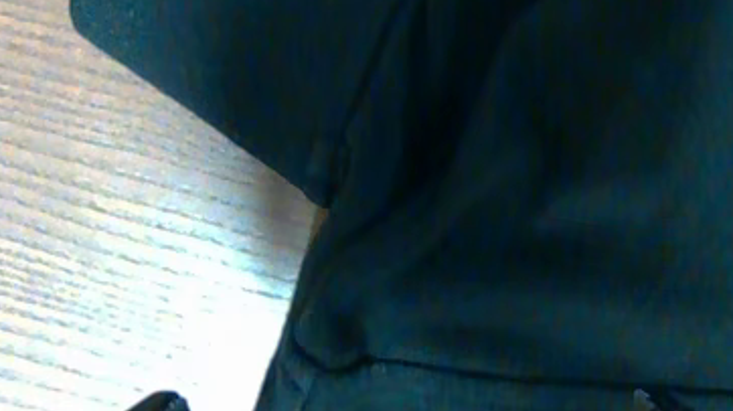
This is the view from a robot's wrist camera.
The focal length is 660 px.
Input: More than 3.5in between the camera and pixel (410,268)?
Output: yes
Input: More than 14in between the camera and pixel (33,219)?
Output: no
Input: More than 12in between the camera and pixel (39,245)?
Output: no
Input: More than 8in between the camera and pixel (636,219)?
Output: no
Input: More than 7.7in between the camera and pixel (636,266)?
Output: no
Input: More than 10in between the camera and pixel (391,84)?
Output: no
